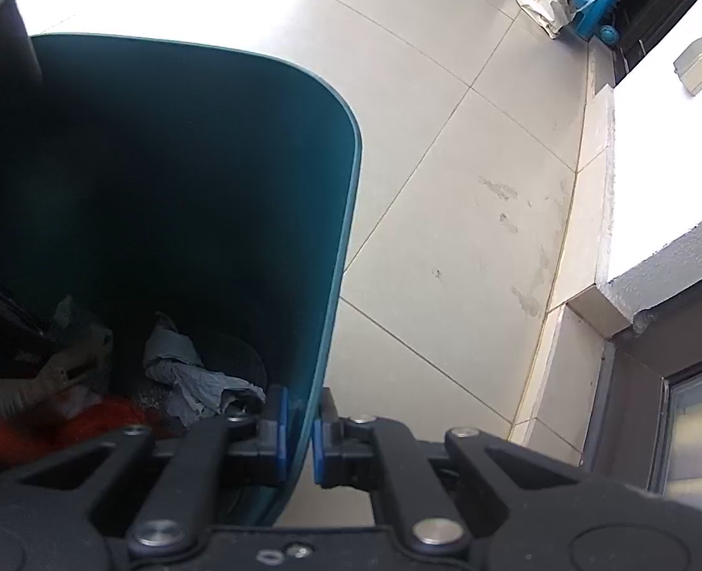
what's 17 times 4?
68
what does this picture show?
a dark gripper is closed around the rim of a teal bin with some rubbish inside, on a tiled floor.
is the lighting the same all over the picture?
no, bright floor, dark bin
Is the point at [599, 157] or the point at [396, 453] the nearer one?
The point at [396, 453] is closest.
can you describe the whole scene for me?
a gripper with blue-tipped jaws is at the edge of a deep teal bin that holds crumpled grey material and something reddish-orange. around it is a pale tiled floor with a few smudges, and on the right there's a white wall with a tiled base and part of a dark frame.
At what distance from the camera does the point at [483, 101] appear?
I'd say 31.0 inches.
